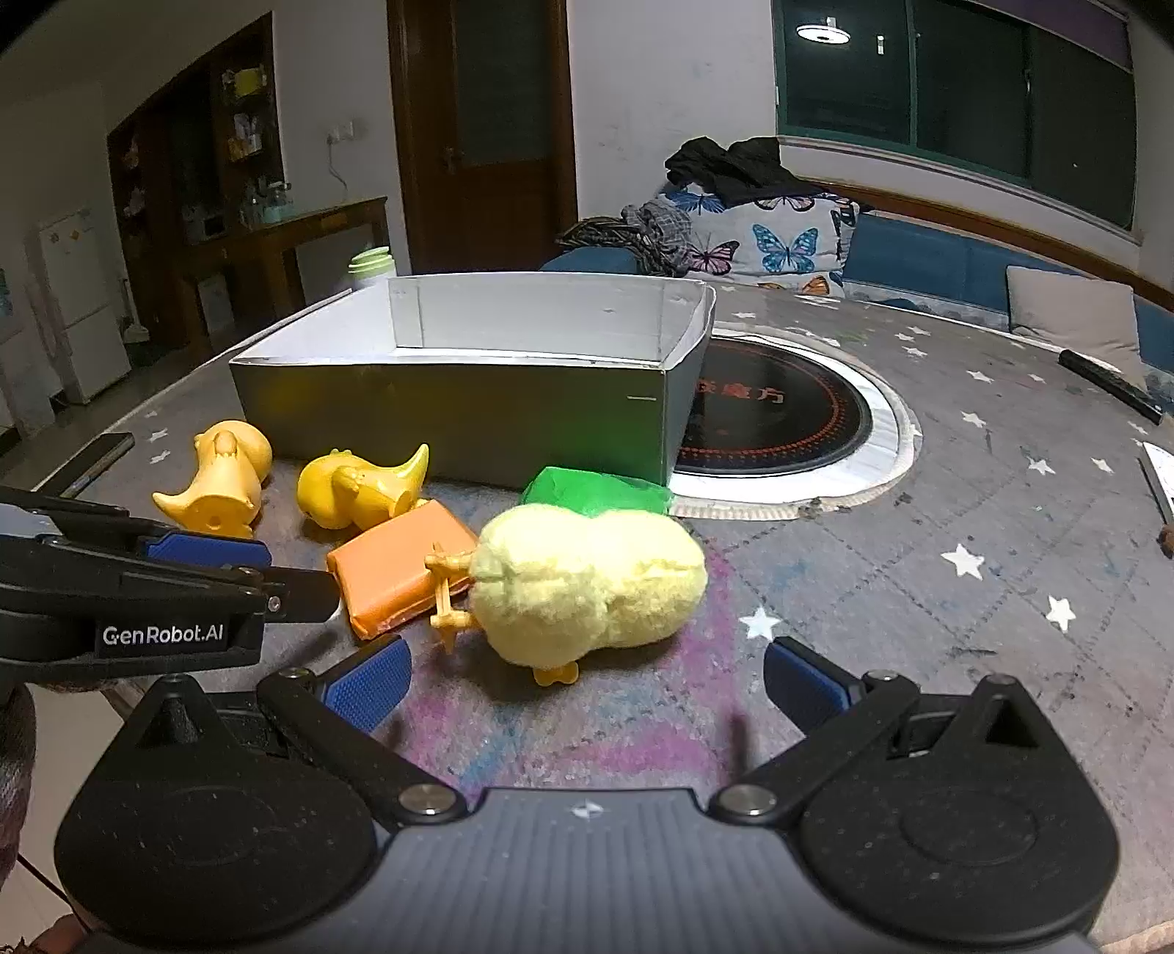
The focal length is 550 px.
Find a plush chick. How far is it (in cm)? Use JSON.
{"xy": [564, 584], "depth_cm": 14.8}
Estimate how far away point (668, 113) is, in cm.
163.0
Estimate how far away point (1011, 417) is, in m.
0.337
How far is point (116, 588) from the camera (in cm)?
7.9
